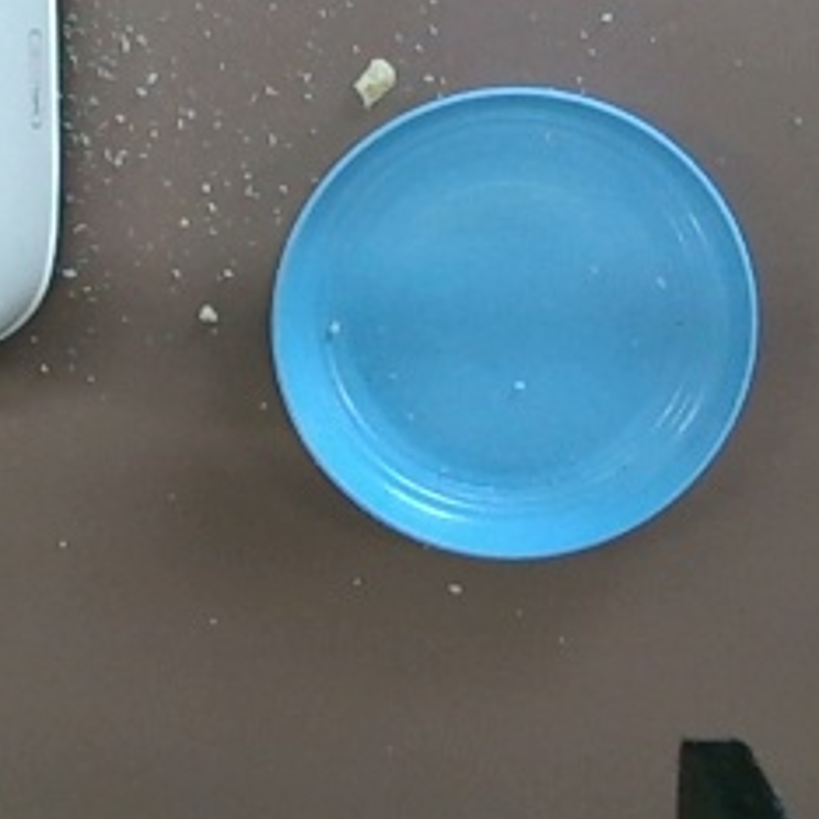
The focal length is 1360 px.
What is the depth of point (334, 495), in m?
0.594
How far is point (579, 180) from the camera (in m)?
0.554
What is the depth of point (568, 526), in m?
0.571
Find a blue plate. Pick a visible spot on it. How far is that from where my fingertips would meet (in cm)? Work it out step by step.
Where the fingertips would meet: at (283, 768), depth ~ 16.4 cm
Blue plate: at (516, 313), depth ~ 57.0 cm
Ahead = object depth - fingertip depth = 57.0 - 16.4 = 40.6 cm
Right of the fingertips ~ 7.2 cm
Down from the fingertips ~ -3.8 cm
Straight-line distance = sqrt(ahead**2 + right**2 + down**2) = sqrt(40.6**2 + 7.2**2 + (-3.8)**2) = 41.4 cm
